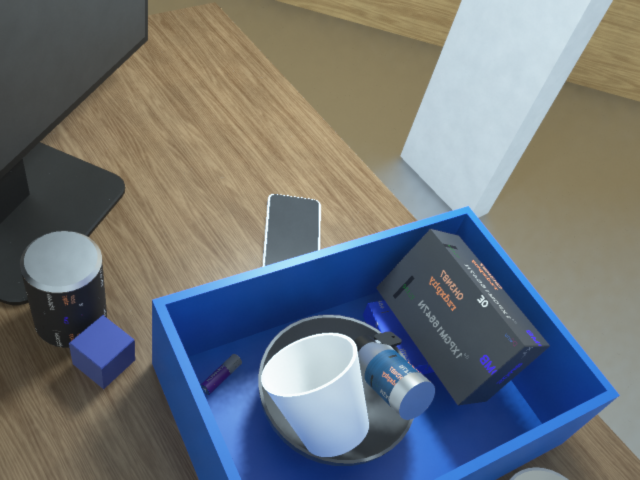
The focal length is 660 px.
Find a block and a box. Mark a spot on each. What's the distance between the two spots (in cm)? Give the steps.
Block: pixel (102, 351), depth ~ 65.3 cm
Box: pixel (460, 318), depth ~ 68.4 cm
Offset across the image ~ 36.0 cm
Depth offset = 68.4 - 65.3 = 3.1 cm
Distance = sqrt(offset across the image**2 + depth offset**2) = sqrt(36.0**2 + 3.1**2) = 36.1 cm
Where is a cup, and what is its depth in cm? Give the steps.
Pixel: (325, 407)
Opposite edges: (294, 343), (361, 440)
Size in pixels = sqrt((361 - 294)**2 + (440 - 343)**2) = 118 px
True size ~ 11.0 cm
Depth = focal length * true size / size in pixels = 660 * 11.0 / 118 = 61.5 cm
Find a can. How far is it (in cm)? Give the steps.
Pixel: (63, 285)
Opposite edges: (53, 232), (78, 333)
Size in pixels = sqrt((78 - 53)**2 + (333 - 232)**2) = 104 px
True size ~ 10.6 cm
Depth = focal length * true size / size in pixels = 660 * 10.6 / 104 = 67.3 cm
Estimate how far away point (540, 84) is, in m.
1.762
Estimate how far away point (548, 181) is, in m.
2.413
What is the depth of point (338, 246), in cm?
69.9
